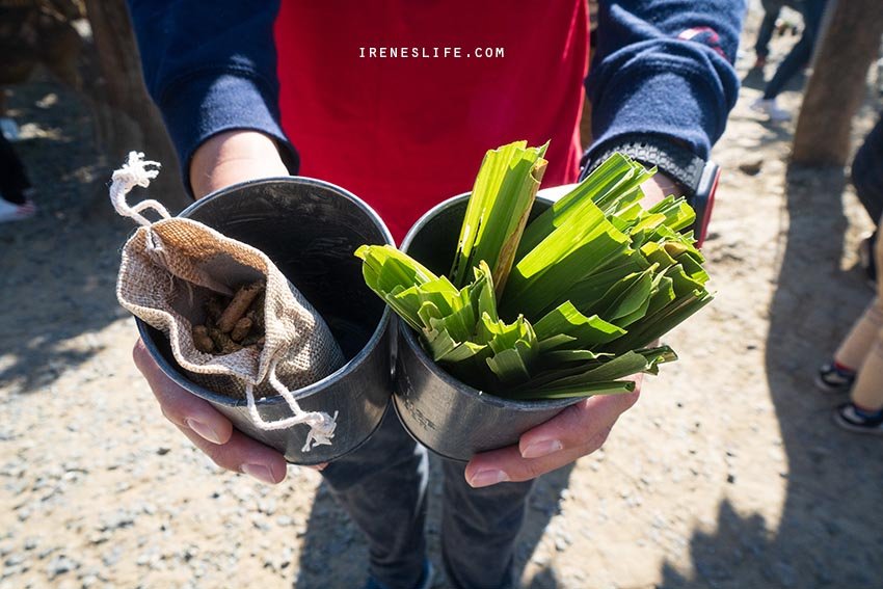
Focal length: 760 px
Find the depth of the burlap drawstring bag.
302 mm.
